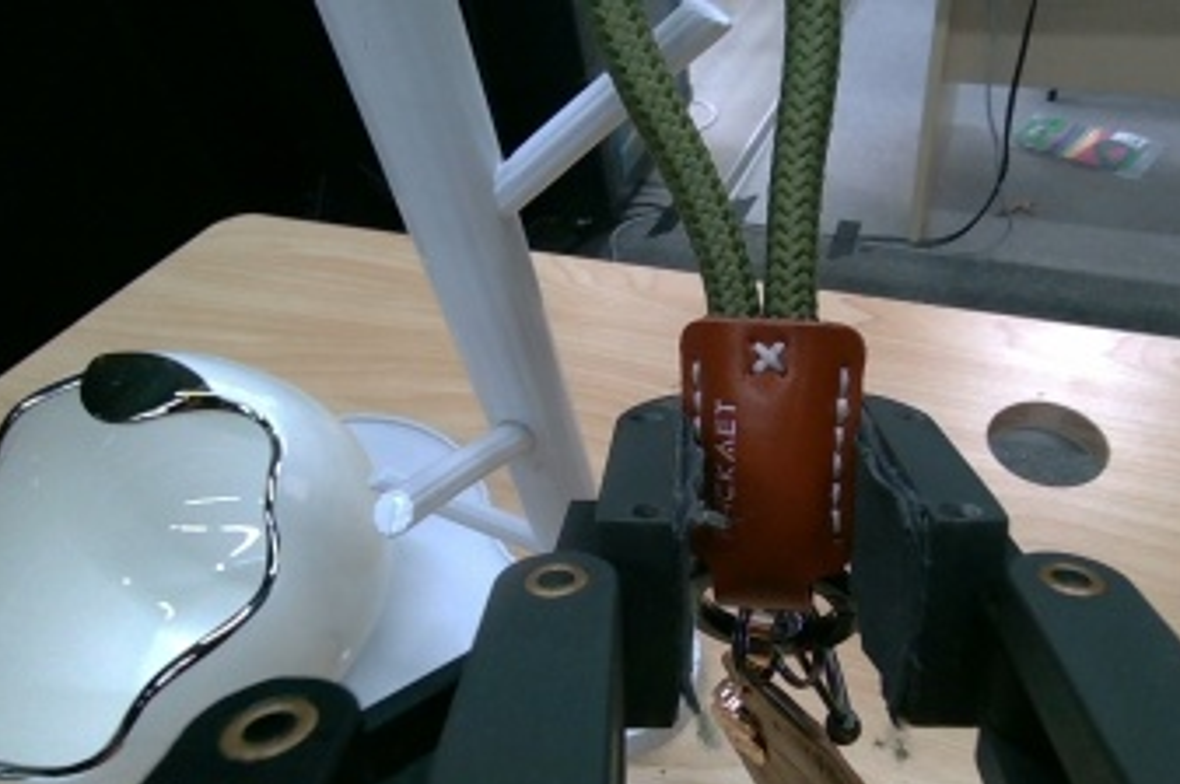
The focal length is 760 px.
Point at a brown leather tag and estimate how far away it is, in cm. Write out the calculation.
Position in the image: (772, 372)
Edges: (772, 320), (772, 607)
Span in the image = 607 - 320 = 287 px
True span: about 3.3 cm
Distance = focal length * true span / span in the image = 760 * 3.3 / 287 = 8.7 cm
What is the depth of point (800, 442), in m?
0.084
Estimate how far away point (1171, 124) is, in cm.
182.8
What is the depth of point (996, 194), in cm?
168.0
